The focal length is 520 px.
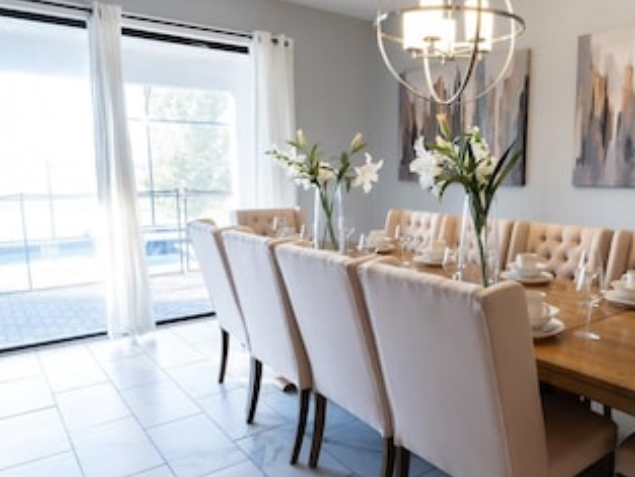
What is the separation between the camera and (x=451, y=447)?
1.46 meters

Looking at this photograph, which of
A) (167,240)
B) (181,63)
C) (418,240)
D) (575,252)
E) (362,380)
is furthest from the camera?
(167,240)

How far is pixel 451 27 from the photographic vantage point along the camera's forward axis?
82.2 inches

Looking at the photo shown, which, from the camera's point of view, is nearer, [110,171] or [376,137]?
[110,171]

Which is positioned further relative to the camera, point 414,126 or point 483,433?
point 414,126

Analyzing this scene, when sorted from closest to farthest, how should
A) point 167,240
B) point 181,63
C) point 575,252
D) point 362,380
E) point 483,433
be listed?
point 483,433, point 362,380, point 575,252, point 181,63, point 167,240

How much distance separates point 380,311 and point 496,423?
45 centimetres

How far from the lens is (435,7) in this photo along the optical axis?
6.32 ft

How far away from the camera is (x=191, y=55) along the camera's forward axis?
4.48 meters

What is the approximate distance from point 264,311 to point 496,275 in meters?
1.00

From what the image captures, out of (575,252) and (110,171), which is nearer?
(575,252)

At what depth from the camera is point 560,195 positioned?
3.32 metres

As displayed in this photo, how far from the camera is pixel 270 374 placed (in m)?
3.27

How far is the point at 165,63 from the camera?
4393mm

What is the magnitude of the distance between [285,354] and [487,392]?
3.85 ft

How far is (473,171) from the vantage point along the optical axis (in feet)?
5.45

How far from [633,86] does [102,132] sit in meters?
3.47

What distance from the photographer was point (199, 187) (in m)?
5.11

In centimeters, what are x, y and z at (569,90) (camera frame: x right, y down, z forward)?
(167, -98, 322)

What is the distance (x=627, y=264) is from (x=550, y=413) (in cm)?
106

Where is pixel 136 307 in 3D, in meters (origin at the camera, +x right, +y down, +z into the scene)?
(-1.26, 0.51, 4.13)

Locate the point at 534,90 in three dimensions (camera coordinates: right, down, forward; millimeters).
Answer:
(1542, -1044, 3467)

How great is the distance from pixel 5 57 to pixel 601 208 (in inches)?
161
